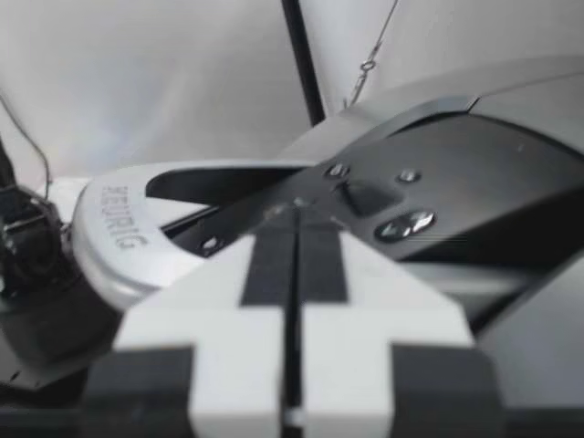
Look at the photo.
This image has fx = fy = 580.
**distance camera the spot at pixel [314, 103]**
79.7cm, roughly.

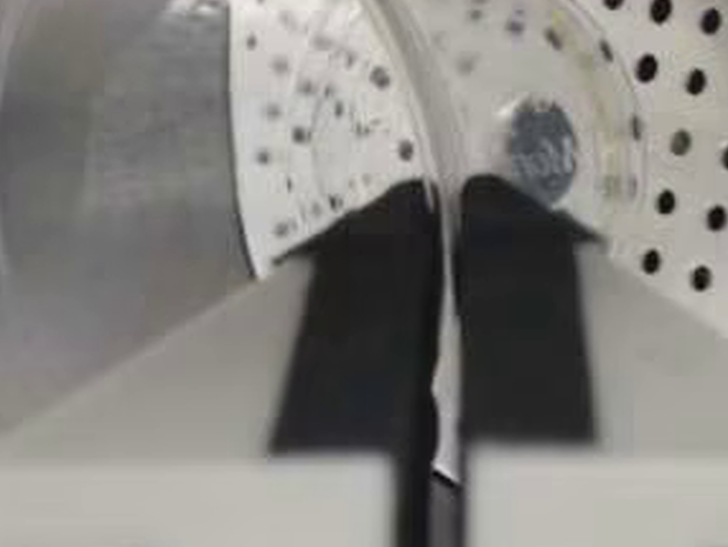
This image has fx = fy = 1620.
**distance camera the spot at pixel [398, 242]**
10.3cm, roughly.

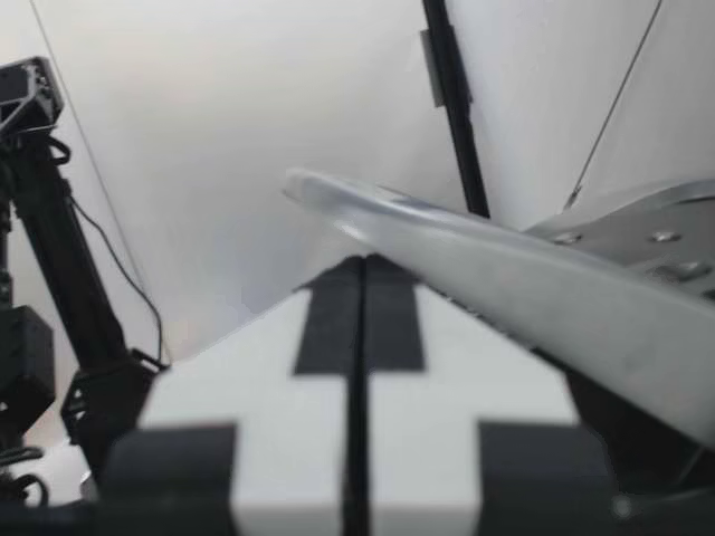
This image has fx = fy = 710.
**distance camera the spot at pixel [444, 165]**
79.3cm, roughly.

